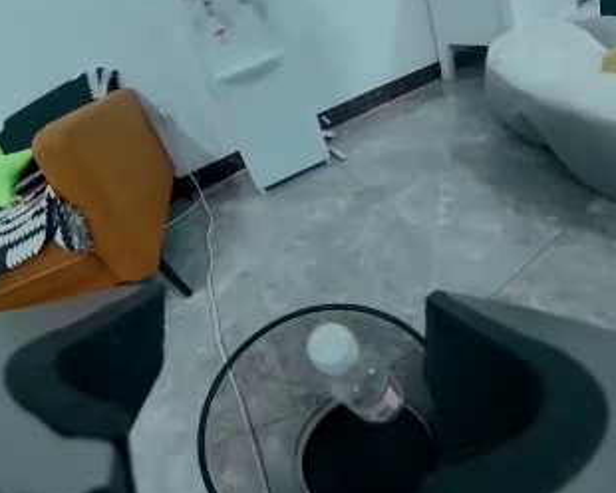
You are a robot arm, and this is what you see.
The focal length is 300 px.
> Guess how far the surface at <205, 265> is from the lens. In cm, please.
88.4cm
> Now find how far the surface at <157, 259> is from the surface at <362, 78>. In cm, please.
111.6cm
> Find the real distance, not the image one, between the surface at <553, 22> and the surface at <201, 110>. In cm, please.
144.8cm
> Assess if the surface at <179, 233> is at a larger distance from the camera than the surface at <157, 259>.
yes
> What distance separates the surface at <553, 22> from the camera? In cm, please.
73.6cm
